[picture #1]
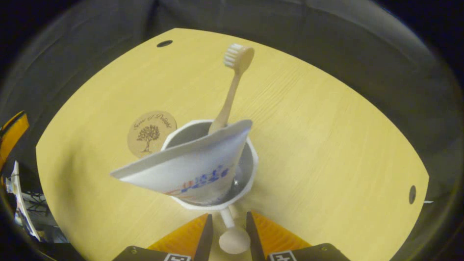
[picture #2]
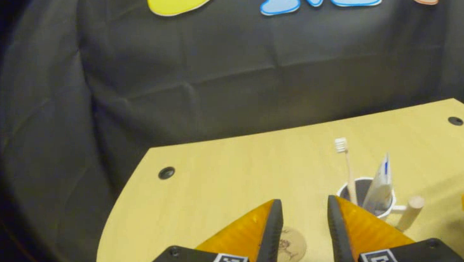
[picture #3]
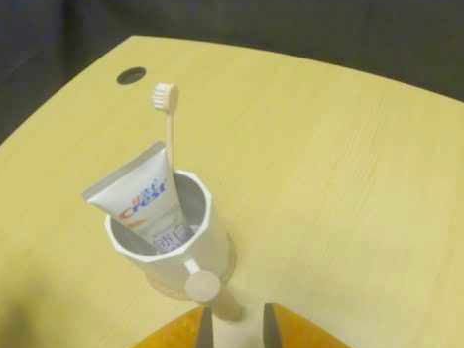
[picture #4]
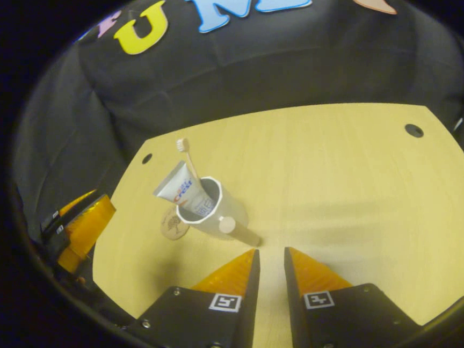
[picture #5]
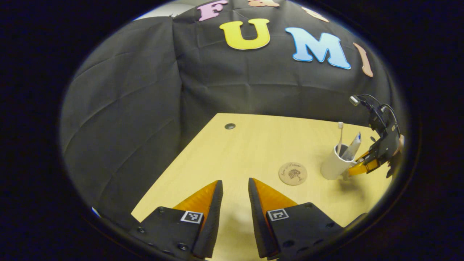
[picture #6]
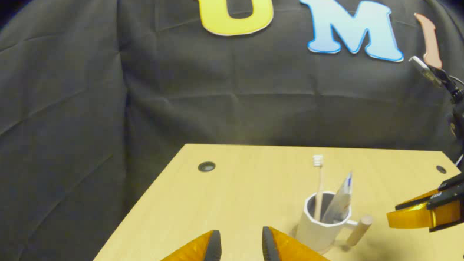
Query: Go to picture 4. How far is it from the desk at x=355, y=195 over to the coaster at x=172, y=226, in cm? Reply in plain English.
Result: The actual distance between the desk at x=355, y=195 and the coaster at x=172, y=226 is close to 39.6 cm.
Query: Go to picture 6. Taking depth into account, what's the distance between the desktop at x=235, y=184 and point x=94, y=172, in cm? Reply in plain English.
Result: distance from the desktop at x=235, y=184 to point x=94, y=172 is roughly 67.8 cm
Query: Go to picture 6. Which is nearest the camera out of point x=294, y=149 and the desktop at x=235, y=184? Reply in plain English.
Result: Depth-wise, of point x=294, y=149 and the desktop at x=235, y=184, the nearer is the desktop at x=235, y=184.
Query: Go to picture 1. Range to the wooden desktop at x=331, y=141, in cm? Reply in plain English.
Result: The camera depth at the wooden desktop at x=331, y=141 is 24.4 cm.
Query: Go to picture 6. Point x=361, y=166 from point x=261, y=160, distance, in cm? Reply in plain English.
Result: From point x=361, y=166 to point x=261, y=160 it is 37.4 cm.
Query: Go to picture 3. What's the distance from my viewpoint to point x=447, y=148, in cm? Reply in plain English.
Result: The image puts point x=447, y=148 at a depth of 32.0 cm.
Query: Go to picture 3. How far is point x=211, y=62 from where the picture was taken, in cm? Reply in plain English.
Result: The distance between the lens and point x=211, y=62 is 47.6 cm.
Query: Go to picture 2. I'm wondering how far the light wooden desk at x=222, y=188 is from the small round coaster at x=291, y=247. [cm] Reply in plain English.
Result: Taking depth into account, the small round coaster at x=291, y=247 and the light wooden desk at x=222, y=188 are 23.4 cm apart.
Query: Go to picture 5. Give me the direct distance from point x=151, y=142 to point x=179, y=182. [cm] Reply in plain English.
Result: From point x=151, y=142 to point x=179, y=182 it is 56.6 cm.
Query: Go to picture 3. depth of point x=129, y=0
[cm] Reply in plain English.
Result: Point x=129, y=0 sits 65.5 cm from the camera.
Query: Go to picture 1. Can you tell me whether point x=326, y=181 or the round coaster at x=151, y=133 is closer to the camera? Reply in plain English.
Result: From the camera's viewpoint, the closer of point x=326, y=181 and the round coaster at x=151, y=133 is point x=326, y=181.
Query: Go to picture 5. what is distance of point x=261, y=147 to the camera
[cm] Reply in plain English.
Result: Relative to the camera, point x=261, y=147 sits at a depth of 47.7 cm.
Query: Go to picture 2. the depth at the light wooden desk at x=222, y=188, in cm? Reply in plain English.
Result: The camera depth at the light wooden desk at x=222, y=188 is 48.6 cm.
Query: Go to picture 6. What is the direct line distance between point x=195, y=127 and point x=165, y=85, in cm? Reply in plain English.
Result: The 3D distance between point x=195, y=127 and point x=165, y=85 comes to 26.1 cm.
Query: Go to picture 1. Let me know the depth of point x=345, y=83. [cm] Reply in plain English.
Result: The camera depth at point x=345, y=83 is 34.0 cm.
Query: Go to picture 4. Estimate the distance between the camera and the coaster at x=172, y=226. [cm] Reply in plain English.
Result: The coaster at x=172, y=226 has a depth from the camera of 37.5 cm.
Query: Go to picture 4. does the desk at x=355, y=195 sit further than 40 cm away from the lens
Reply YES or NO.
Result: NO
